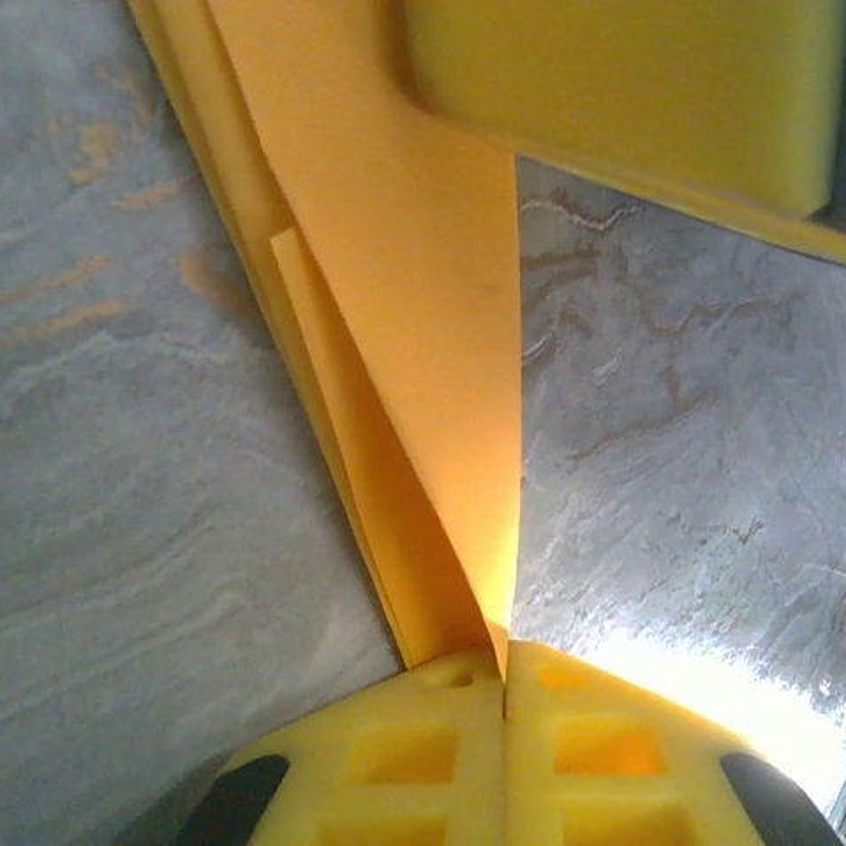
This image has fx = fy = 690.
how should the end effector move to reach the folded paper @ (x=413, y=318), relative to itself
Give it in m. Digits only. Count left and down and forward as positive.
(0.01, -0.05, 0.00)
